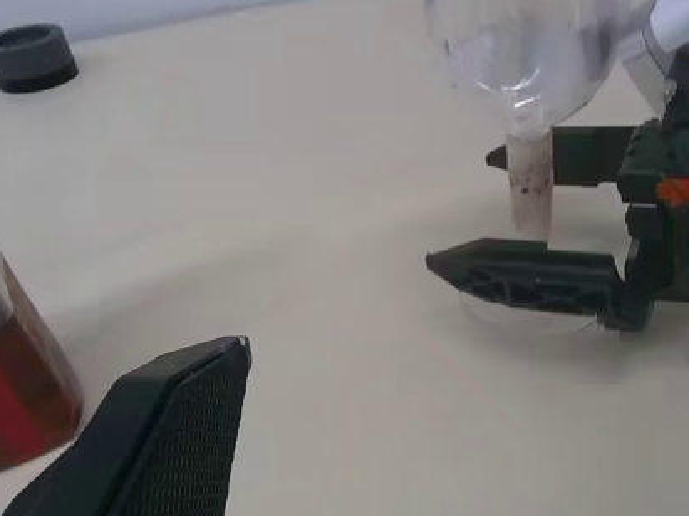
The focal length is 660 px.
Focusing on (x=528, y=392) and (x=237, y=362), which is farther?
(x=528, y=392)

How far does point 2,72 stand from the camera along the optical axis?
52.7 centimetres

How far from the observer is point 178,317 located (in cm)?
30.2

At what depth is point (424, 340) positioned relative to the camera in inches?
10.57

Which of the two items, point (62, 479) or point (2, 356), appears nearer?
point (62, 479)

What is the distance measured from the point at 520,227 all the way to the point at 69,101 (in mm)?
375

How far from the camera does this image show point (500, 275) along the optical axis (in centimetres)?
24.3

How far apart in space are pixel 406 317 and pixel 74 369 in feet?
0.463

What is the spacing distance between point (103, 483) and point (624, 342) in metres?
0.233

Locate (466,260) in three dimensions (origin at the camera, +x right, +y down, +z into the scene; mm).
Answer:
(47, 1, 249)

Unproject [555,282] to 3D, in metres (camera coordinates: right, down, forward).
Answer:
(0.076, 0.009, 0.232)

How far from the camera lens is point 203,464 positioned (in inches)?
3.23

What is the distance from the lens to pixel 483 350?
0.260 metres

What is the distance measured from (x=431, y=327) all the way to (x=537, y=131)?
0.093 meters

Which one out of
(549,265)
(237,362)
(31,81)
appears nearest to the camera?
(237,362)

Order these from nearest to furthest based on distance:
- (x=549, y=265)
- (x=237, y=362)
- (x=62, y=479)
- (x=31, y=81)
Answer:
(x=62, y=479)
(x=237, y=362)
(x=549, y=265)
(x=31, y=81)

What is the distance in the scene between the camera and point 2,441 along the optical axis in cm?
24.8

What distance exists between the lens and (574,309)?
0.766 ft

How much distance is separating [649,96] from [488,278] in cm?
8.5

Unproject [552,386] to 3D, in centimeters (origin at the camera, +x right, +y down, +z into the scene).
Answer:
(7.9, 4.9, 24.1)

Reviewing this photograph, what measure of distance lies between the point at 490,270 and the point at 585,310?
0.125 ft

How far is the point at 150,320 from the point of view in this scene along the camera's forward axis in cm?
30.3
